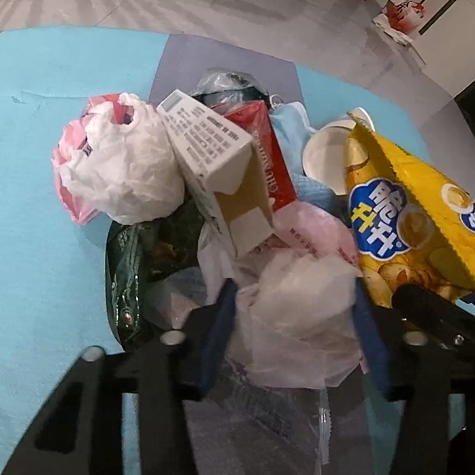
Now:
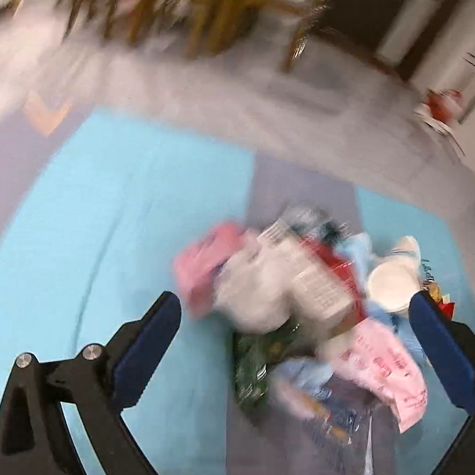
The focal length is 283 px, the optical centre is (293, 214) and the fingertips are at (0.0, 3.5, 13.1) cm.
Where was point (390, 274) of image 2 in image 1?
[332, 145]
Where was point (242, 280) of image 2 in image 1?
[105, 148]
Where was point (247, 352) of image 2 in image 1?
[122, 256]
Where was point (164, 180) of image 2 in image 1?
[63, 73]
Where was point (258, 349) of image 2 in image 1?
[131, 248]
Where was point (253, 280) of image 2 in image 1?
[119, 146]
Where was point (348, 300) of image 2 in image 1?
[242, 144]
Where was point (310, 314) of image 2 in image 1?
[195, 177]
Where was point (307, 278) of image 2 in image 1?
[194, 130]
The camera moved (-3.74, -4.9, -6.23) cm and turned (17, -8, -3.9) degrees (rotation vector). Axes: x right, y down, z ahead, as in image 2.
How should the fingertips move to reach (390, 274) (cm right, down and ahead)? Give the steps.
In image 1: (332, 145)
Lens distortion: too large to triangulate
Estimated depth ≈ 28.6 cm
Right of the camera ≈ 10.4 cm
Down from the camera ≈ 6.5 cm
Offset = (right, down, depth) - fingertips = (10.4, 6.5, 28.6) - (0.0, 3.5, 13.1) = (10.4, 3.0, 15.5) cm
Would the fingertips close on that exact spot? no
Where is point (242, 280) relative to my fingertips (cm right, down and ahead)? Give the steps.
In image 1: (105, 148)
Lens distortion: too large to triangulate
Estimated depth ≈ 20.6 cm
Right of the camera ≈ -3.9 cm
Down from the camera ≈ 5.0 cm
Offset = (right, down, depth) - fingertips = (-3.9, 5.0, 20.6) - (0.0, 3.5, 13.1) = (-3.9, 1.5, 7.5) cm
Would the fingertips close on that exact spot? no
